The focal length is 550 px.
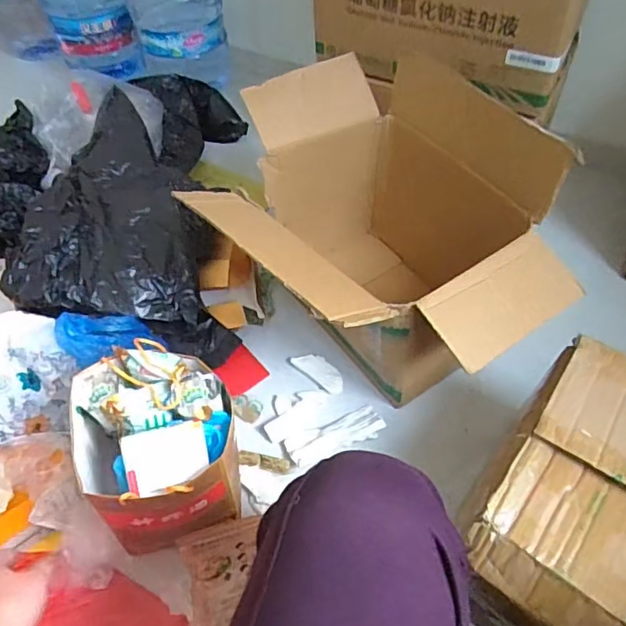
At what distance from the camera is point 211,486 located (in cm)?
70.8

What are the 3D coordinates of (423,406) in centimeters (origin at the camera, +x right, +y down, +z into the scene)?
(19.2, 16.4, 95.5)

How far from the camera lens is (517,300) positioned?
789 millimetres

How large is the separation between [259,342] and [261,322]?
40mm

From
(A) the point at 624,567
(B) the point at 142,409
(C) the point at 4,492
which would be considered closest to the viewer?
(A) the point at 624,567

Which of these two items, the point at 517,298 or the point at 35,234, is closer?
the point at 517,298

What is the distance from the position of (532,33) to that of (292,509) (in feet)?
3.02

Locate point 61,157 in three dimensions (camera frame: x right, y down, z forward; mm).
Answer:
(-608, -376, 1322)

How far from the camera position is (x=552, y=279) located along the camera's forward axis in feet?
2.66

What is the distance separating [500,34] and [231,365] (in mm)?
771

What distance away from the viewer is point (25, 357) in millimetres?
888

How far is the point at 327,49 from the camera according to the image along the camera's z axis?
1.16 meters

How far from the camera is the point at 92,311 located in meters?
0.93

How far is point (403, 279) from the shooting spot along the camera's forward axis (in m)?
1.21

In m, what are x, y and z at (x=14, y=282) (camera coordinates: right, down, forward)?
(-0.506, -0.052, 0.928)

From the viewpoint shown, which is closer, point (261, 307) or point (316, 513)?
point (316, 513)

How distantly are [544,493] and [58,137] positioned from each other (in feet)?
4.57

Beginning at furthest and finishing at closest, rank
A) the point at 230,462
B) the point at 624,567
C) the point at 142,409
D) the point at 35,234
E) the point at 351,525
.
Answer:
the point at 35,234 > the point at 230,462 > the point at 142,409 > the point at 624,567 > the point at 351,525

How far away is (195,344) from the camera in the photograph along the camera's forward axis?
98.5 centimetres

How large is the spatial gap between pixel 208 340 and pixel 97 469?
0.31 meters

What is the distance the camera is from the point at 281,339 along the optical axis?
1089 mm

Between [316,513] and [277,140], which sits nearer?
[316,513]

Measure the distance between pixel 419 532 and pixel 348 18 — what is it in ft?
3.37
